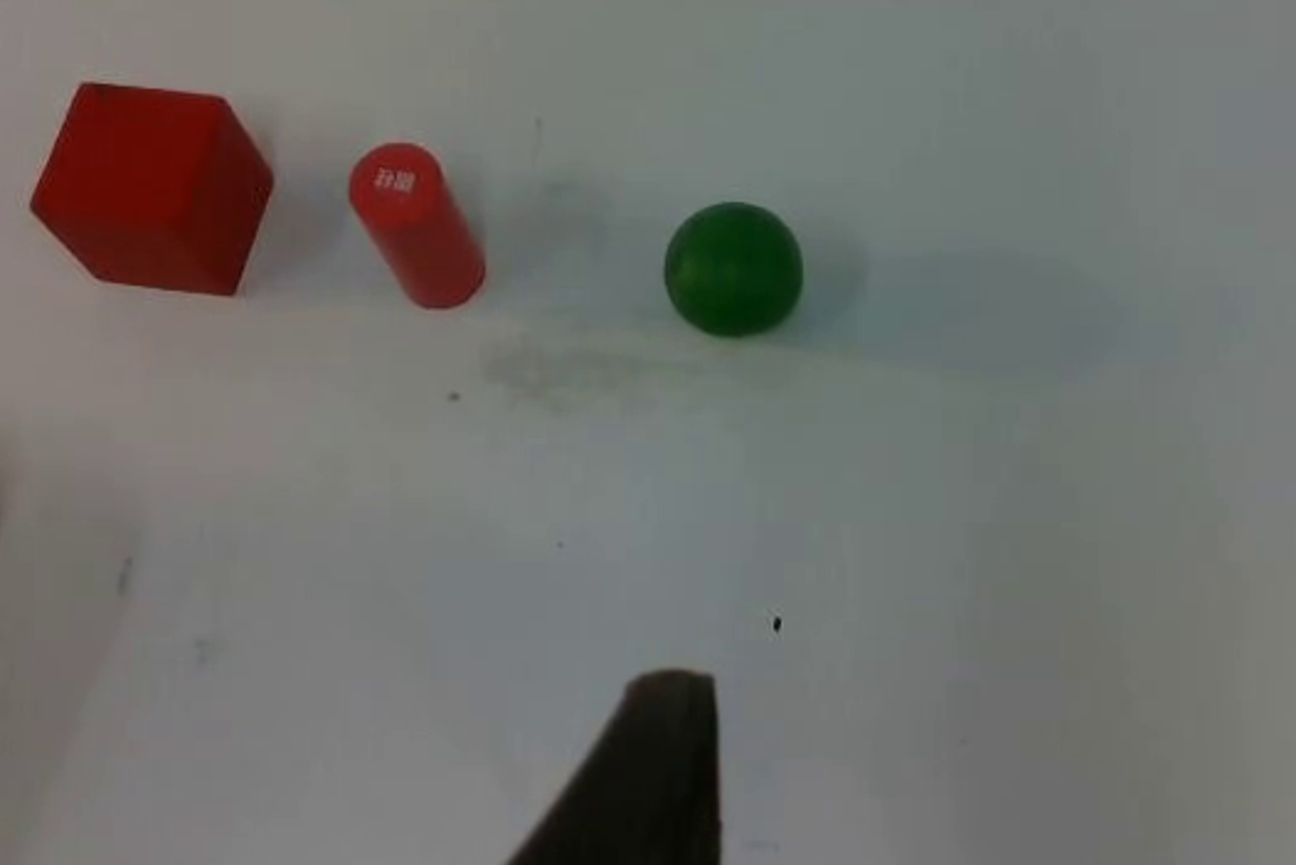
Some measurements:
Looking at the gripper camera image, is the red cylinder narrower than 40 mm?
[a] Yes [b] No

[a]

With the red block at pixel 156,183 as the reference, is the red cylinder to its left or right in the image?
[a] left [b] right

[b]

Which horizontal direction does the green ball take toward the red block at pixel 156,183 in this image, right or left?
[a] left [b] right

[a]

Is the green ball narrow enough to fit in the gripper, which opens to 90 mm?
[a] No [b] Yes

[b]

